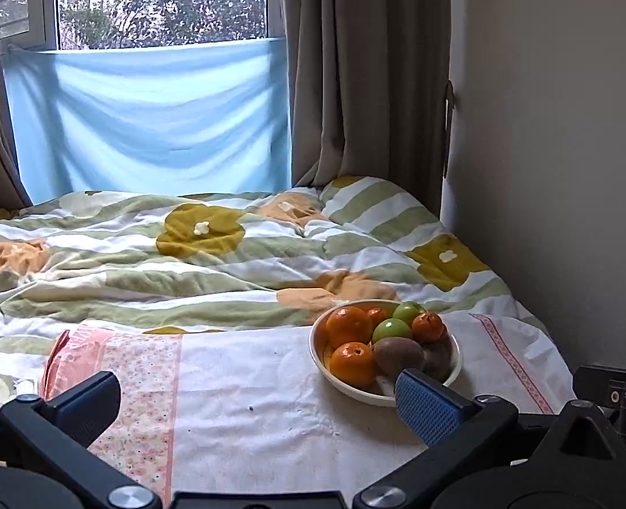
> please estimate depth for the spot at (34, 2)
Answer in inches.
I'd estimate 48.6in.
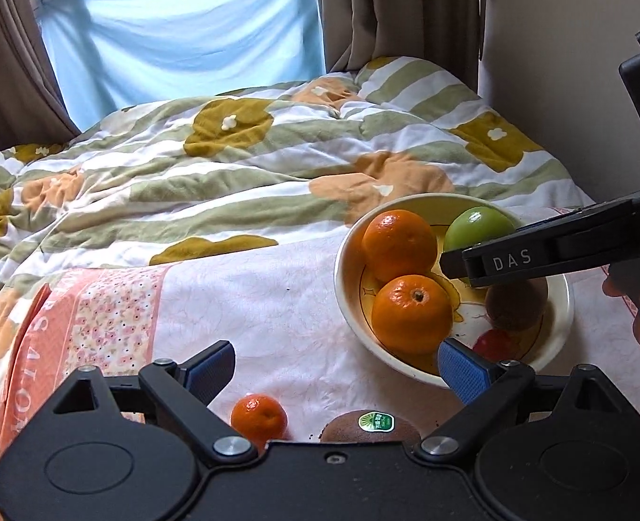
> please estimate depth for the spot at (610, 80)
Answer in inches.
I'd estimate 22.9in.
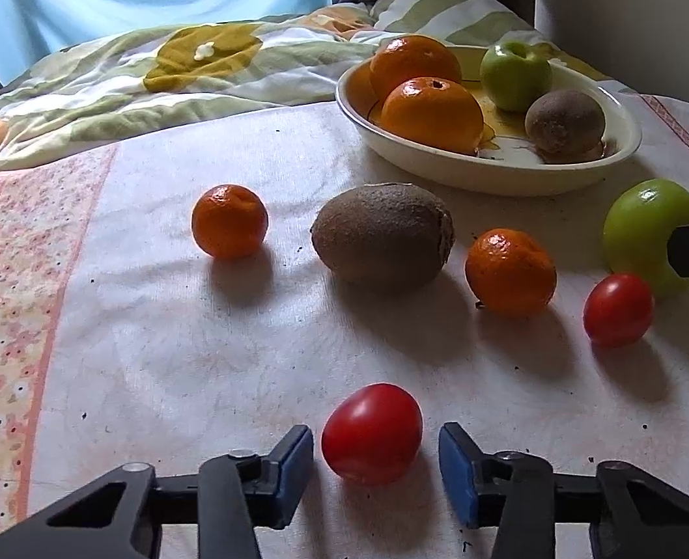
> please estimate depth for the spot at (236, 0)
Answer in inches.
I'd estimate 52.4in.
